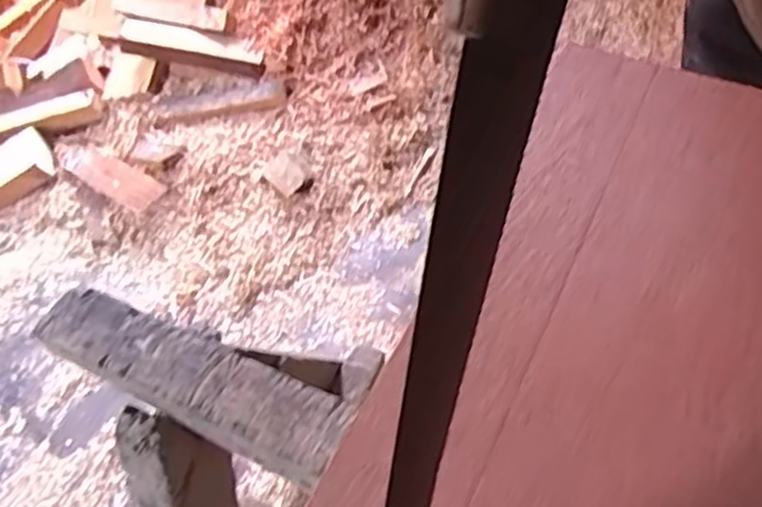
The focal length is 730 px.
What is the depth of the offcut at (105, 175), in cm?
153.4
